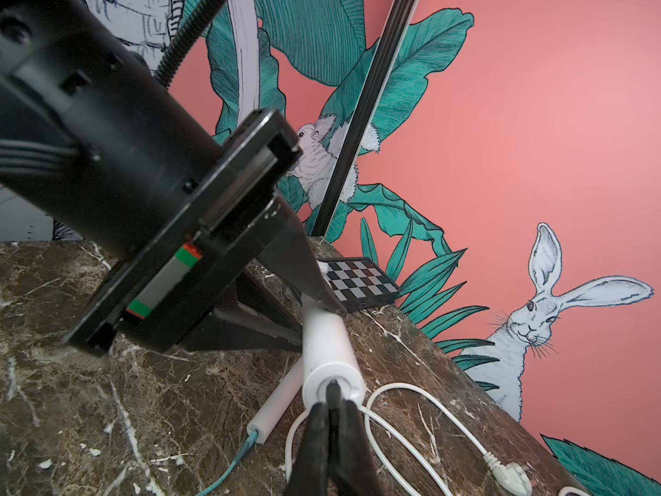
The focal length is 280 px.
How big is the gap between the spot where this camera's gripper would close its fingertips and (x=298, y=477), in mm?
33

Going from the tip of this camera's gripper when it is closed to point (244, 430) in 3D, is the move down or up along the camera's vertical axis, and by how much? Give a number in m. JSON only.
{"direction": "down", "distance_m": 0.134}

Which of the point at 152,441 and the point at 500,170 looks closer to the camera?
the point at 152,441

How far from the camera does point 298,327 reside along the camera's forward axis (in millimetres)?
153

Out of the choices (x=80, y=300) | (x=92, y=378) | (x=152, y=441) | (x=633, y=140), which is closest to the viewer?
(x=152, y=441)

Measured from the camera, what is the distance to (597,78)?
429 mm

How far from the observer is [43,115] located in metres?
0.071

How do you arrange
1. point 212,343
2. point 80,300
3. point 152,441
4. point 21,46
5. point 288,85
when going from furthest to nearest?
point 288,85
point 80,300
point 152,441
point 212,343
point 21,46

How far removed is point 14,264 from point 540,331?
80.0 cm

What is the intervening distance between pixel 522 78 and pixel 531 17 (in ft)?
0.293

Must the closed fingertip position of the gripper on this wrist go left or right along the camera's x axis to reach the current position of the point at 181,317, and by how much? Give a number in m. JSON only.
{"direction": "left", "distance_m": 0.054}

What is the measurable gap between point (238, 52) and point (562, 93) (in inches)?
21.22

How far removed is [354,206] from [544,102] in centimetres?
42.8

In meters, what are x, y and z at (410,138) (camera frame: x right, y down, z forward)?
(0.182, -0.232, 0.640)

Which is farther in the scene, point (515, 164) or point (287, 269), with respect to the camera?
point (515, 164)

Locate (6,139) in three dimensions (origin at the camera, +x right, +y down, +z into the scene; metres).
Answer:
(-0.081, -0.025, 0.069)

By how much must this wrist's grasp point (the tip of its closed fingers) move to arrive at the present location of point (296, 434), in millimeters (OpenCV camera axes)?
(-40, 149, 223)

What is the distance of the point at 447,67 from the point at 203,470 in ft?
2.378

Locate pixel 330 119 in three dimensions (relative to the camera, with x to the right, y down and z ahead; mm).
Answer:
(0, -286, 672)

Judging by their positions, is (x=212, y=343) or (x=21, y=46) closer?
(x=21, y=46)

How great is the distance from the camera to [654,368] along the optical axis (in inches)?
15.68

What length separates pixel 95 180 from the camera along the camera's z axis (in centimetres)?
8.2

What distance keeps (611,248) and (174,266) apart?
0.587m

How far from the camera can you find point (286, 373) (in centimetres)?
38.0

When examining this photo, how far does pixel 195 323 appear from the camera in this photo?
103 millimetres

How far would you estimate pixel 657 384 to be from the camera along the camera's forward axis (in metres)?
0.397

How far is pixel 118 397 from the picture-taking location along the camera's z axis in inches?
10.97
